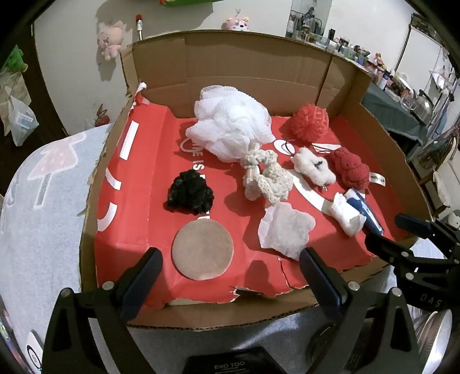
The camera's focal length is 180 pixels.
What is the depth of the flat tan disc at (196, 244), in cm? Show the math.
True span: about 5.3 cm
Endpoints: (180, 228), (224, 272)
Span in pixels = sqrt((224 - 180)^2 + (272 - 228)^2) = 62 px
Distance from the camera = focal length * true span / span in pixels = 180 * 5.3 / 62 = 15.4 cm
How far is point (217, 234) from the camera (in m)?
0.151
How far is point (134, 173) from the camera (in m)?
0.156
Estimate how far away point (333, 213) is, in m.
0.168
